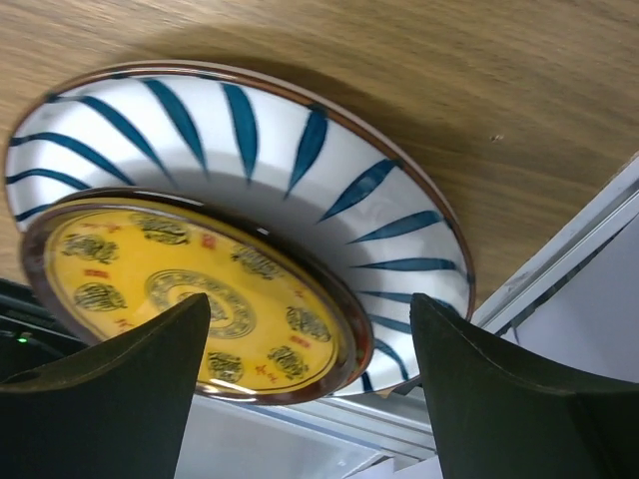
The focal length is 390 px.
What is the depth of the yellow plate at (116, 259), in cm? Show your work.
Real span: about 14.6 cm
Edge pixels: (33, 225), (351, 369)
Span in pixels = sqrt((351 - 33)^2 + (369 - 225)^2) = 349 px
Distance from the camera = focal length * real span / span in pixels = 390 * 14.6 / 349 = 16.3 cm
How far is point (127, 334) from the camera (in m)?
0.098
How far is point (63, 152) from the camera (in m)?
0.147
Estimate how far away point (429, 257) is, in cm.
15.0
